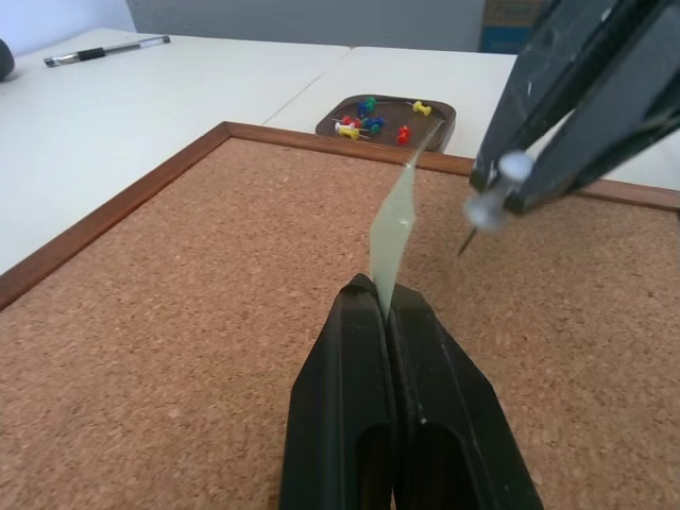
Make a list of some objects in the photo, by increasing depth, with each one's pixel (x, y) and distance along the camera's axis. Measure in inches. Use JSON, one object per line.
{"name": "cork board", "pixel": [156, 367], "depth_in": 5.7}
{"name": "red push pin", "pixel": [404, 134], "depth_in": 10.9}
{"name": "yellow push pin", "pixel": [350, 131], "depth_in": 11.3}
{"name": "brown tray", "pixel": [395, 113], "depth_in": 12.5}
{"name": "black and clear pen", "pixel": [83, 55], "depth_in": 20.4}

